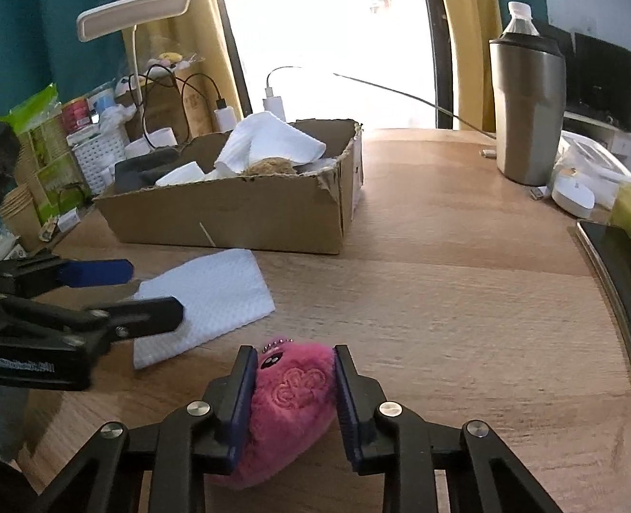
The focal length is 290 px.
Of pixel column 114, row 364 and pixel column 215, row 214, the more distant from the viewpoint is pixel column 215, row 214.
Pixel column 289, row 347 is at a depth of 11.5 centimeters.
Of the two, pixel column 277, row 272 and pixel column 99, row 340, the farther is pixel column 277, row 272.
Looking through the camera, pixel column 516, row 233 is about 20.0 centimeters away.
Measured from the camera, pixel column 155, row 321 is 12.5 centimeters away.
